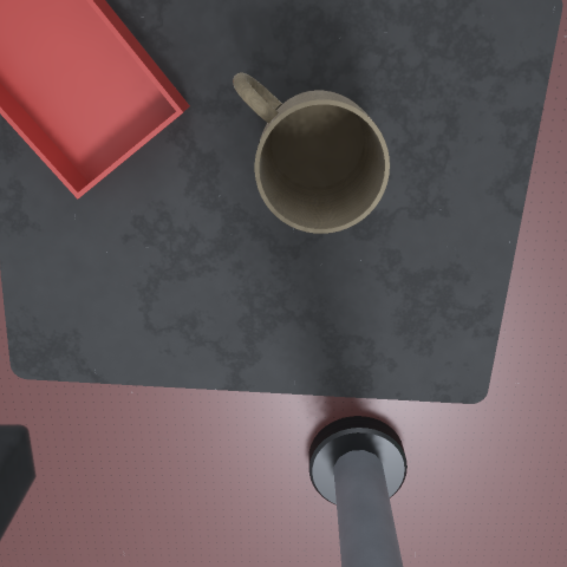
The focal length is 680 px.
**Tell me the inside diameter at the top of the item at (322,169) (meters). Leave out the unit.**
0.081

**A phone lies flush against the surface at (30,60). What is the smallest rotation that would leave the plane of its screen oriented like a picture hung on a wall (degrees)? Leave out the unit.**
90

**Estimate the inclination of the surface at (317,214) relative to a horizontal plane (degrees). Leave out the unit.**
89

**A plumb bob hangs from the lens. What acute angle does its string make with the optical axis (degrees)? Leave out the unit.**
22

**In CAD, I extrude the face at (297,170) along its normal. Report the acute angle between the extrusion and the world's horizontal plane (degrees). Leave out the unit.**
90

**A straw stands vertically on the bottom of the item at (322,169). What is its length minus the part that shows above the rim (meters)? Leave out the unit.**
0.096

